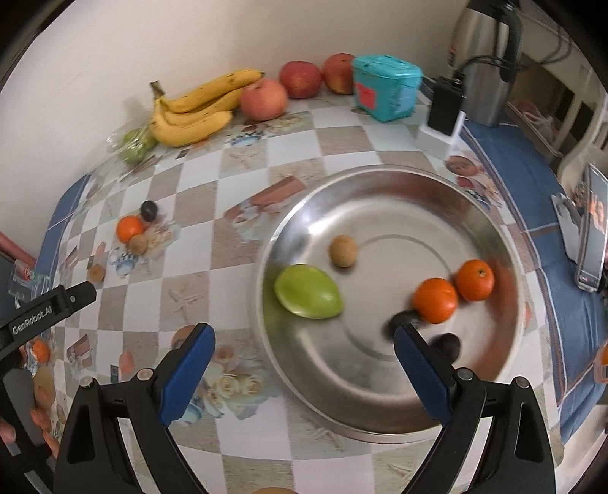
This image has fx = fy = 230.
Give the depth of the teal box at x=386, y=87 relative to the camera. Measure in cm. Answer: 22.4 cm
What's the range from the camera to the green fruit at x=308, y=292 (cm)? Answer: 16.8 cm
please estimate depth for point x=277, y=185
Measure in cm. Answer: 25.4 cm
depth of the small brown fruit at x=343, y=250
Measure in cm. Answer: 18.9 cm
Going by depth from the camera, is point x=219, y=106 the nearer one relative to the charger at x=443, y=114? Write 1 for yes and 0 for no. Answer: 0
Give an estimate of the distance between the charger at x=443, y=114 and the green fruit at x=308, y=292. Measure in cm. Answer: 25.2 cm
